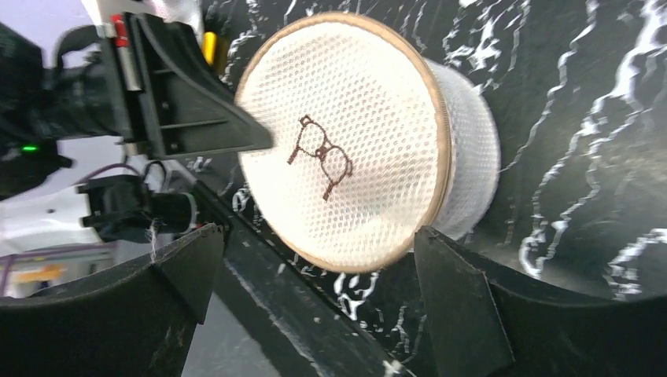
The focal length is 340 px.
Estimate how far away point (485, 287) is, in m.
0.081
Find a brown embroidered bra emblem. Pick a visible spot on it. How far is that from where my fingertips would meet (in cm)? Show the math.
Where the fingertips would meet: at (316, 232), depth ≈ 14.9 cm
Brown embroidered bra emblem: at (325, 149), depth ≈ 22.7 cm
Ahead = object depth − fingertip depth = 22.7 − 14.9 = 7.8 cm
Right of the fingertips ≈ 0.2 cm
Down from the fingertips ≈ -4.6 cm
Distance = √(ahead² + right² + down²) = √(7.8² + 0.2² + (-4.6)²) = 9.1 cm
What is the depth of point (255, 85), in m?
0.238
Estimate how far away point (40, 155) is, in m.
0.281
